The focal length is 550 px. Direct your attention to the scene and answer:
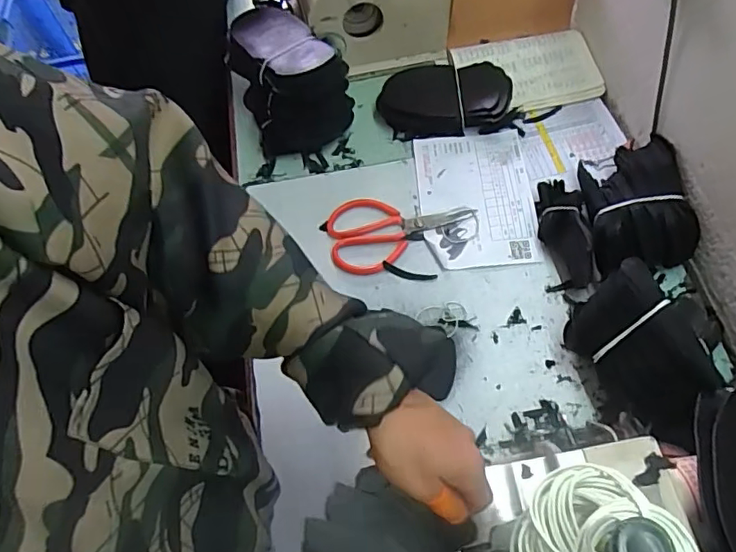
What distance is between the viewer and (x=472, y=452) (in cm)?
38.5

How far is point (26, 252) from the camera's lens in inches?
10.50

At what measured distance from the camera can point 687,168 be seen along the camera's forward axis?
0.614 metres

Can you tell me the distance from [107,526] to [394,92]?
2.142ft

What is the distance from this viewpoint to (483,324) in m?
0.635

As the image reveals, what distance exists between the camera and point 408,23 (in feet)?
2.591

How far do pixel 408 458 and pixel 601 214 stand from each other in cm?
40.0

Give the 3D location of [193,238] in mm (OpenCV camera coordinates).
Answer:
(-109, -24, 352)

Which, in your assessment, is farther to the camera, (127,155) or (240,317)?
(240,317)

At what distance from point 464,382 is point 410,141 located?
35.3 centimetres

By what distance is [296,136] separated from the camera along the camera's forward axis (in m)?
0.798

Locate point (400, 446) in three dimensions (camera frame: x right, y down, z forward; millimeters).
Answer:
(22, 111, 358)

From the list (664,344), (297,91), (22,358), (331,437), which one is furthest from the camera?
(297,91)

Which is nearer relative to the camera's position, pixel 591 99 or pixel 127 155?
pixel 127 155

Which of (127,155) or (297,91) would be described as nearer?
(127,155)

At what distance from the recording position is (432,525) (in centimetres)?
41.1

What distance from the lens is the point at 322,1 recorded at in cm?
73.9

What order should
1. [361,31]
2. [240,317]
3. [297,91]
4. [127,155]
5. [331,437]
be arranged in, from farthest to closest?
[361,31], [297,91], [331,437], [240,317], [127,155]

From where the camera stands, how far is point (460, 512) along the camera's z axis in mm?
391

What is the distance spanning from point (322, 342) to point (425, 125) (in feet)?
1.575

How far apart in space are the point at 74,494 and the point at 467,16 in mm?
762

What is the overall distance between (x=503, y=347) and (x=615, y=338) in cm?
12.8

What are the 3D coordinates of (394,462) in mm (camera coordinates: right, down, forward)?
(18, 123, 361)
